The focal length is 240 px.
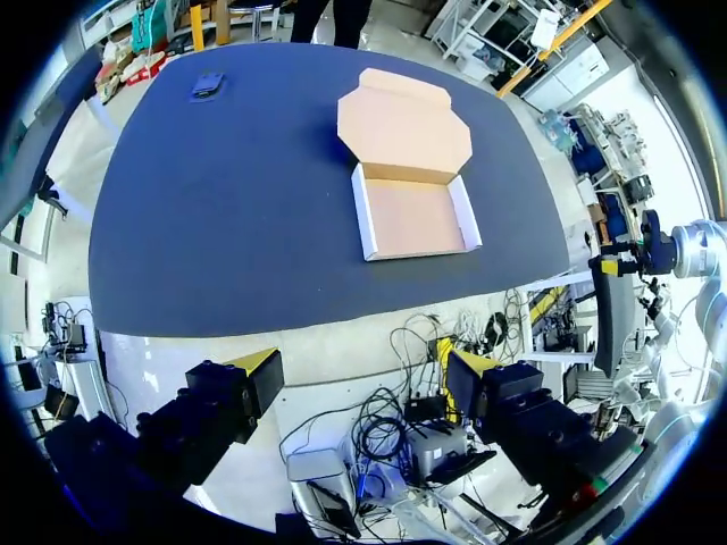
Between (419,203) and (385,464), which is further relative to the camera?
(385,464)

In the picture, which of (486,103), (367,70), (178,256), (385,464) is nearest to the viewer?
(178,256)

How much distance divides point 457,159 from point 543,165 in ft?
9.58

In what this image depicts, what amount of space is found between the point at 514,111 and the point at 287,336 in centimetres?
363.9

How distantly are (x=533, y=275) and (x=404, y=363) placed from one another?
31.05 inches

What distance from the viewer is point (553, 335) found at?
139.8 cm

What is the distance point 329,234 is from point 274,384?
0.26m

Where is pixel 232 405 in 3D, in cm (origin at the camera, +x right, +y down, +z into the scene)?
(-4.4, 4.6, 6.1)

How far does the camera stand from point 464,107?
533 millimetres

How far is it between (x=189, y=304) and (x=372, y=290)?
0.26m

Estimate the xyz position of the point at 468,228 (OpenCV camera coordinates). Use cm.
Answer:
(17.9, -6.5, 38.7)

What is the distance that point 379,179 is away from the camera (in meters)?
0.38

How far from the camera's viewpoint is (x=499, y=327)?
134.8 cm

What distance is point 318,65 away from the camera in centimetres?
41.0

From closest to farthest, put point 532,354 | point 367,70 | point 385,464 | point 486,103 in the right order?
1. point 367,70
2. point 486,103
3. point 385,464
4. point 532,354

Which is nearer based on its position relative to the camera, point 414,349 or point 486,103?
point 486,103

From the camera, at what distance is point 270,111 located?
34.8 centimetres

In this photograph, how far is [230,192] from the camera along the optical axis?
0.30m

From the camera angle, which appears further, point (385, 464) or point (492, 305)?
point (492, 305)

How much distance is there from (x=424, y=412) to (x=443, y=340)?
15.49 inches

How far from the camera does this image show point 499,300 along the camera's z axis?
1396 mm

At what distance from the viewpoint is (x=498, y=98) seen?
65.4 cm

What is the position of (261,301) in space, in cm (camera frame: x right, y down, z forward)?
(-13.5, 4.6, 29.0)
